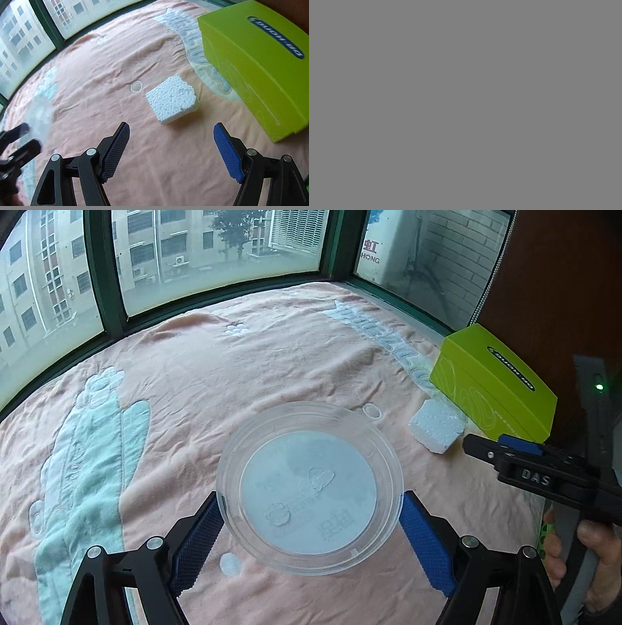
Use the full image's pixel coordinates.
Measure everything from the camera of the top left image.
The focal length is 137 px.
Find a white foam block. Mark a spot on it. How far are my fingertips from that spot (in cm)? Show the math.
Where the fingertips would meet: pixel (172, 126), depth ≈ 12.9 cm
White foam block: pixel (174, 99), depth ≈ 18.2 cm
Forward = object depth − fingertip depth = 18.2 − 12.9 = 5.3 cm
Right of the fingertips ≈ 0.2 cm
Down from the fingertips ≈ -2.2 cm
Straight-line distance = √(forward² + right² + down²) = √(5.3² + 0.2² + (-2.2)²) = 5.7 cm
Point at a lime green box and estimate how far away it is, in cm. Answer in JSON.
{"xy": [265, 69], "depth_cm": 11.3}
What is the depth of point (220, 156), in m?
0.150
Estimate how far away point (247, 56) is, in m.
0.131
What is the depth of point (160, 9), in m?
0.443
